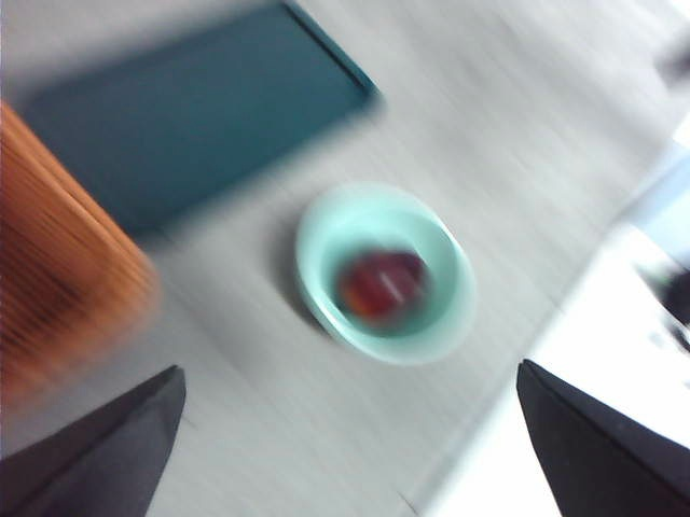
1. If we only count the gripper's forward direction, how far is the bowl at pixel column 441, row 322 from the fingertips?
~8.0 inches
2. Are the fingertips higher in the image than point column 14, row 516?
yes
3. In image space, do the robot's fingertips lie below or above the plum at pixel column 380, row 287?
below
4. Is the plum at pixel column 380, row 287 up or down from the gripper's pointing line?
down
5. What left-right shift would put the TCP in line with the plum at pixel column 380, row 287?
0.7 inches right
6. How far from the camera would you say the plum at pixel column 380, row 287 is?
~13.0 inches
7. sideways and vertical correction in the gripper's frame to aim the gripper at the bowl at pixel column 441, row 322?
2.4 inches right, 3.6 inches down
